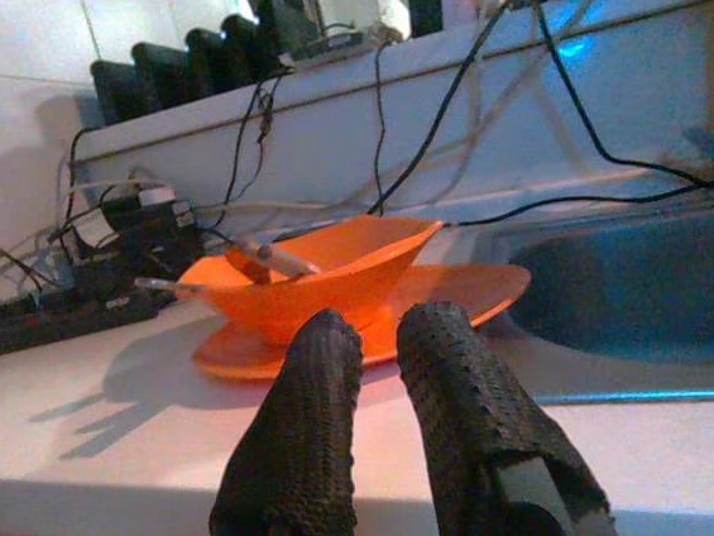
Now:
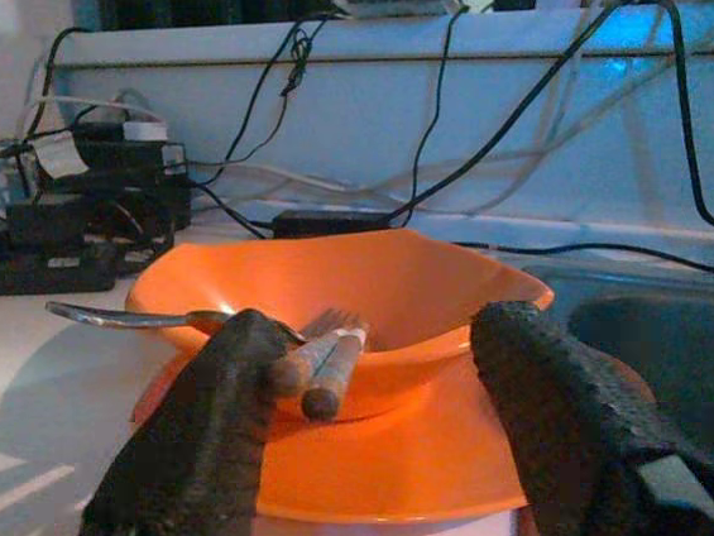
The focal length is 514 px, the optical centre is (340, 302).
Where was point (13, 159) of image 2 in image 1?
[57, 242]
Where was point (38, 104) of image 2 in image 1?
[68, 194]
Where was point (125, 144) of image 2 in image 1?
[143, 209]
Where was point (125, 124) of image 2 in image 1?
[140, 194]
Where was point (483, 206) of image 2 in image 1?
[441, 193]
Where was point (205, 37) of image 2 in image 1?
[189, 111]
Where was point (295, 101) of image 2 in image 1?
[269, 144]
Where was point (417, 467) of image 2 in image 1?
[381, 345]
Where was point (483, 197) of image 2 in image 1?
[438, 186]
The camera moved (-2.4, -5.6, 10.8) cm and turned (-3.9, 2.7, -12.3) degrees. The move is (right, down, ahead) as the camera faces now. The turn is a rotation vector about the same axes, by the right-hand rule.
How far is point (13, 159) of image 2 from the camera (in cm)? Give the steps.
In image 1: (57, 242)
Lens distortion: small
With the camera's turn undone = (57, 242) rotated by (3.9, -2.7, 12.3) degrees = (44, 140)
Shift in x = 44 - 13 = 31 px
Pixels from centre = 44 - 340 = -296 px
Depth = (focal length * move right - pixels from centre * move ahead) / shift = (514 * (-2.4) - (-296) * 10.8) / 31 = (-1233.6 - (-3196.8)) / 31 = 1963.2 / 31 = 63.3 cm
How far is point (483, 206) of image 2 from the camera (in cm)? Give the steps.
In image 1: (441, 193)
Lens distortion: small
With the camera's turn undone = (441, 193) rotated by (3.9, -2.7, 12.3) degrees = (442, 179)
Shift in x = 442 - 483 = -41 px
Pixels from centre = 442 - 340 = 102 px
Depth = (focal length * move right - pixels from centre * move ahead) / shift = (514 * (-2.4) - 102 * 10.8) / (-41) = (-1233.6 - 1101.6) / (-41) = -2335.2 / (-41) = 57.0 cm
